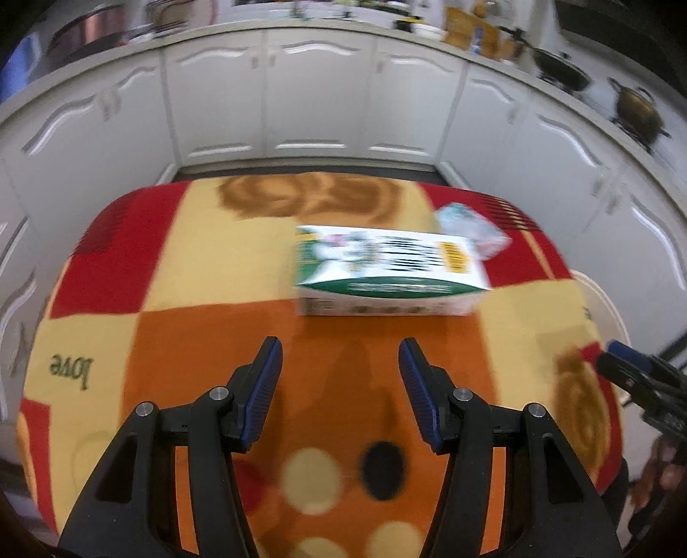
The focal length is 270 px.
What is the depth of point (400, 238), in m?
0.162
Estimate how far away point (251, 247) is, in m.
0.198
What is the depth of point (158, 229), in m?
0.202
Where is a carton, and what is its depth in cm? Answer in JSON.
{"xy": [386, 274], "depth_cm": 14.4}
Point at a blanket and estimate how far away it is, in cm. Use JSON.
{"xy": [206, 274], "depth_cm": 17.8}
